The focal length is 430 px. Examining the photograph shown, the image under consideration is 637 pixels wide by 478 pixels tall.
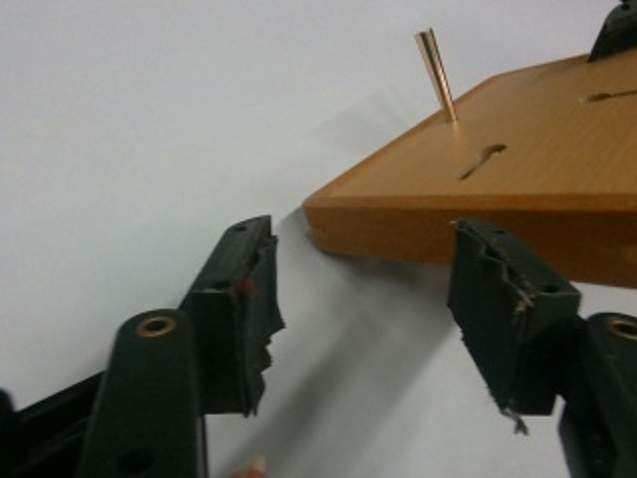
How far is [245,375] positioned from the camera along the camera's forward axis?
80 millimetres

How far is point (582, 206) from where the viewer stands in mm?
84

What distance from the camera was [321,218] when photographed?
6.35 inches

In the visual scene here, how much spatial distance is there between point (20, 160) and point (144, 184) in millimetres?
48

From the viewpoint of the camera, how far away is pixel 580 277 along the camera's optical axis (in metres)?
0.090

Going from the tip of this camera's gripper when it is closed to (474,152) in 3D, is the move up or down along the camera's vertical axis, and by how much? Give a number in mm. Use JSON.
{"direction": "up", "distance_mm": 38}

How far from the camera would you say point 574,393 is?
0.071m

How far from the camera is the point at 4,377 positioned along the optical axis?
0.124 meters

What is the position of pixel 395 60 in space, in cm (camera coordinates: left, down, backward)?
(-4.8, -11.2, -27.0)

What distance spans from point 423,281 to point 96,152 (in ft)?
0.472

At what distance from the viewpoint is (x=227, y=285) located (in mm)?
78

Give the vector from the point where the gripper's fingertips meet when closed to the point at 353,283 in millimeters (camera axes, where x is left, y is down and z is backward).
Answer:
(-2, 10, -52)

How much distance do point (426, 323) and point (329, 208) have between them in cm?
5.7

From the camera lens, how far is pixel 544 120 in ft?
0.506

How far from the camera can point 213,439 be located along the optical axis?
12.4 centimetres

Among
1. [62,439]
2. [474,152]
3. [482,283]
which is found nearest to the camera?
[62,439]

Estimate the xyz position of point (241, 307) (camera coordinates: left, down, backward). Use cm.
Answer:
(1.4, 1.2, -7.9)

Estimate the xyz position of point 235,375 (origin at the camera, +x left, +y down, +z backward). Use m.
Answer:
(0.015, 0.025, -0.079)

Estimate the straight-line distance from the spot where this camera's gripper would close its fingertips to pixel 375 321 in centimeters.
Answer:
5.0

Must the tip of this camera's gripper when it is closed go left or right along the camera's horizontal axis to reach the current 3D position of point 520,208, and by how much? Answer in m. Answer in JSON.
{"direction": "right", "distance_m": 0.032}

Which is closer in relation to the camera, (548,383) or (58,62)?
(548,383)

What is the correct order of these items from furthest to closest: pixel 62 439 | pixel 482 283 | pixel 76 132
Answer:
pixel 76 132 > pixel 482 283 > pixel 62 439

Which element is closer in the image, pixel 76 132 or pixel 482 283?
pixel 482 283

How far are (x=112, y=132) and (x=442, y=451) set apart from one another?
179 millimetres

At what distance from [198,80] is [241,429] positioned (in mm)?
170

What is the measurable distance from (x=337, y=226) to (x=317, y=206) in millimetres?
11

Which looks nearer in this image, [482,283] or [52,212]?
[482,283]
